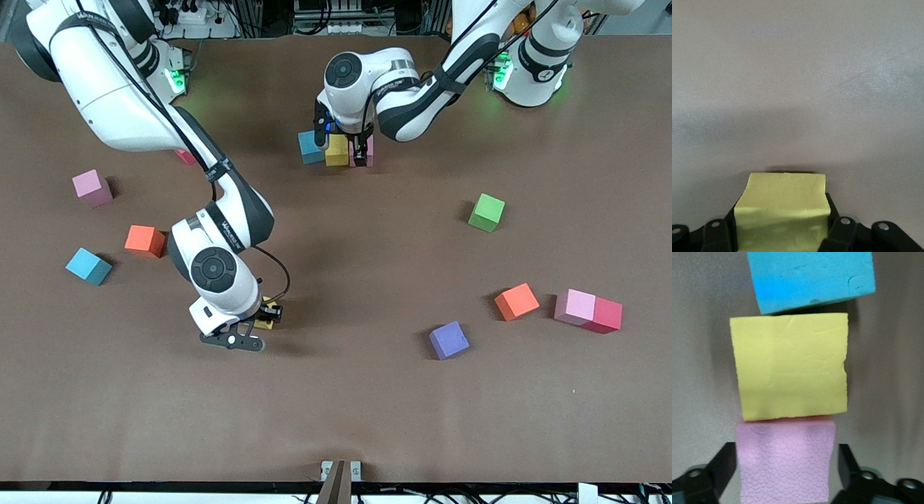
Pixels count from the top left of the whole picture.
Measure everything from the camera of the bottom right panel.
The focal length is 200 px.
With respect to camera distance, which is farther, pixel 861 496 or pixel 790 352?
pixel 790 352

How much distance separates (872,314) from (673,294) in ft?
0.51

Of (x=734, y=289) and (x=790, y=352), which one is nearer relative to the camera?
(x=790, y=352)

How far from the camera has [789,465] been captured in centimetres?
12.7

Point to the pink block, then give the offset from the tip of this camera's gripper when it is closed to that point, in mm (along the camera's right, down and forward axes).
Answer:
(783,462), offset (-1, -11, -37)

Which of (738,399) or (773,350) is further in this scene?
(738,399)

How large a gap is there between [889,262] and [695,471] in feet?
0.65

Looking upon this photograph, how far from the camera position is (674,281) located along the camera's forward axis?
5.76 inches

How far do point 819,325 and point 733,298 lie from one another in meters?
0.08

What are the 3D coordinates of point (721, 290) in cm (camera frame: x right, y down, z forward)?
(-5.7, -6.5, 15.2)

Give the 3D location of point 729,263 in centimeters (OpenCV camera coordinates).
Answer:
(-5.0, -8.3, 14.8)

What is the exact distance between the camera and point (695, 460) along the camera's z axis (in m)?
0.18

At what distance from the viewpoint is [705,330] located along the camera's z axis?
0.517ft

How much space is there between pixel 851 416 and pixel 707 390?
0.13m

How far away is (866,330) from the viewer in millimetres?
173

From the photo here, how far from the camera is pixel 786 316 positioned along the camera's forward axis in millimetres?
108

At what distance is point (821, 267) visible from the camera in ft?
0.34

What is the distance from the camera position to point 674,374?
0.534 ft
